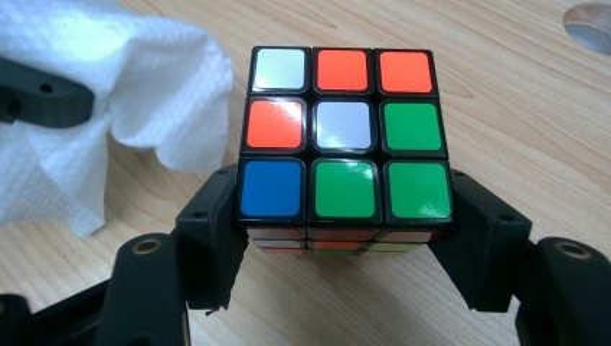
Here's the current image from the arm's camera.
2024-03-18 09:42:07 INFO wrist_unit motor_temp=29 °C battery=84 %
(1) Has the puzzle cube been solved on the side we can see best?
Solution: No, its colours are mixed.
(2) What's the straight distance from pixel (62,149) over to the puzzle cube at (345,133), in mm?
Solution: 102 mm.
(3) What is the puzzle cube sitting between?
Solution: Two black gripper fingers
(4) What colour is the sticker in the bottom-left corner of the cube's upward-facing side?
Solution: That corner sticker is blue.
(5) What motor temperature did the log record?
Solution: The log recorded a motor temperature of 29 °C.
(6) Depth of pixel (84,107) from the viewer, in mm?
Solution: 101 mm.
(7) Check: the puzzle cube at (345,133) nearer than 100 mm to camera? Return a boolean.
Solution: True
